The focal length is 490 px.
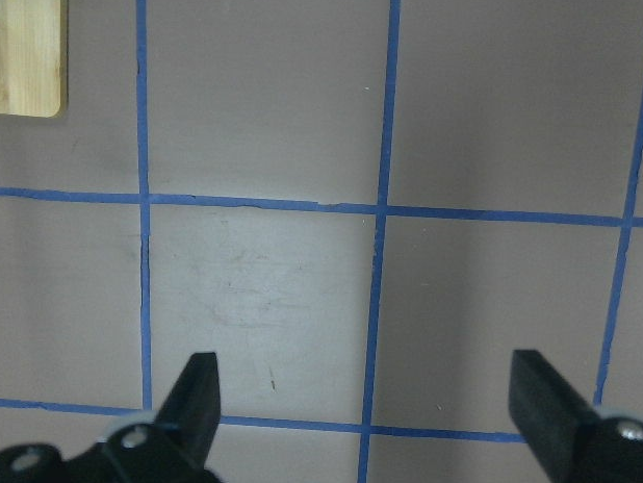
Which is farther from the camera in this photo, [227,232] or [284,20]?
[227,232]

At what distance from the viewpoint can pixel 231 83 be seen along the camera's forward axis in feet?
1.53

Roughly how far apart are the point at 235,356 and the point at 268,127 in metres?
0.24

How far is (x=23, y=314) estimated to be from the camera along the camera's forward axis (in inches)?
20.46

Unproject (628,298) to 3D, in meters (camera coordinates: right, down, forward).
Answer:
(0.308, 0.057, 0.481)

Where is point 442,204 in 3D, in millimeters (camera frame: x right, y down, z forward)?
(119, -36, 475)

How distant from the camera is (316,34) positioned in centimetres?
45.4

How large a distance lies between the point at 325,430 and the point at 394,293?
17.0cm

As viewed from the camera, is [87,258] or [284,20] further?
[87,258]

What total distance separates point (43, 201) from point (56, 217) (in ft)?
0.07

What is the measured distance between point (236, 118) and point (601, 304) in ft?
1.33

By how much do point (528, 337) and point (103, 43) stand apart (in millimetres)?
509

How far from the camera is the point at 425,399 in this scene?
1.681ft

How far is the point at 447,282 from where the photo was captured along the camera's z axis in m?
0.49

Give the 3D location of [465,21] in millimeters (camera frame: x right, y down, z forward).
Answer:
(132, -202, 444)

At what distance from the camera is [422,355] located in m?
0.50

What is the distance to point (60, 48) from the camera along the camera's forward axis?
0.46 m

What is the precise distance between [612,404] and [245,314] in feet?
1.29

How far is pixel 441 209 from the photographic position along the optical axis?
476 millimetres

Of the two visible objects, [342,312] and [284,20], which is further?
[342,312]

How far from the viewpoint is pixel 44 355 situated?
0.53 meters
